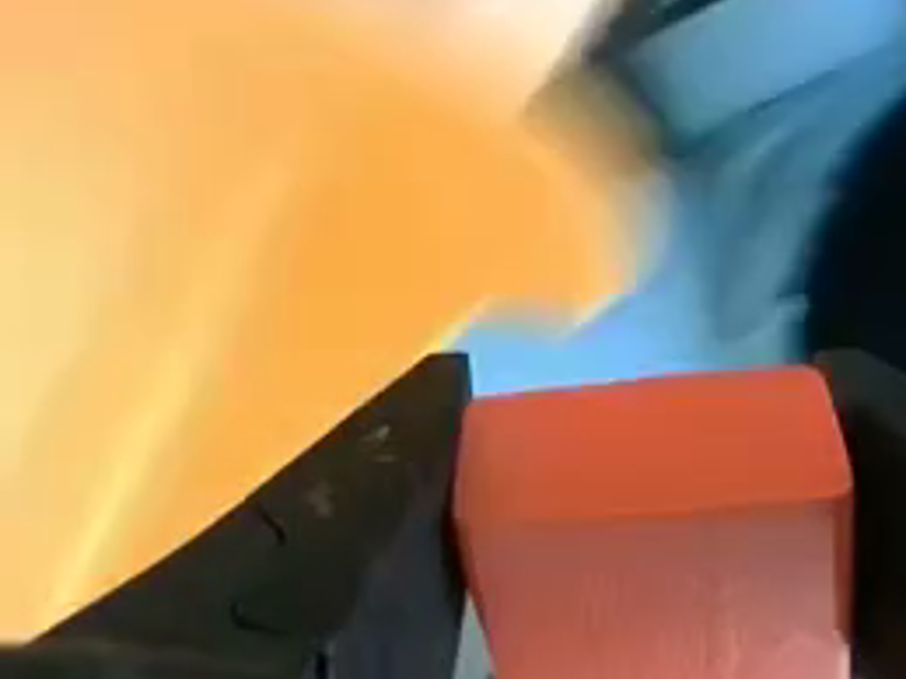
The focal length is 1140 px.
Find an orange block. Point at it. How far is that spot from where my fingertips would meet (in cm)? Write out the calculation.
Where the fingertips would meet: pixel (639, 405), depth ≈ 11.0 cm
Orange block: pixel (652, 491), depth ≈ 8.3 cm
Forward = object depth - fingertip depth = 8.3 - 11.0 = -2.7 cm
Right of the fingertips ≈ -0.1 cm
Down from the fingertips ≈ 0.2 cm
Total distance = sqrt(forward^2 + right^2 + down^2) = sqrt((-2.7)^2 + (-0.1)^2 + 0.2^2) = 2.7 cm
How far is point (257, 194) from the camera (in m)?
0.22
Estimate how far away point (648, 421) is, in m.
0.09
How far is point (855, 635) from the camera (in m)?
0.09
